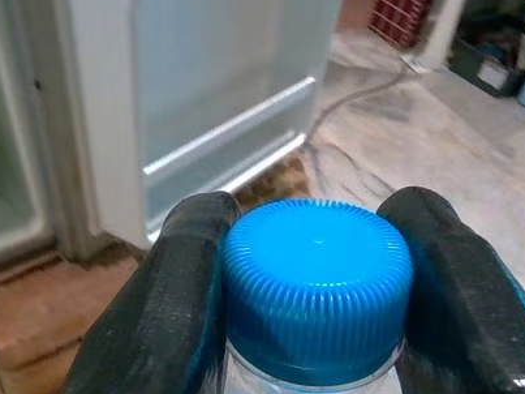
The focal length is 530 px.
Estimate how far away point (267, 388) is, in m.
0.07
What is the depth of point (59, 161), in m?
0.58
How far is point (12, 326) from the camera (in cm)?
64.8
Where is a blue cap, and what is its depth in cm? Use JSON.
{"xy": [319, 272], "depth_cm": 7.3}
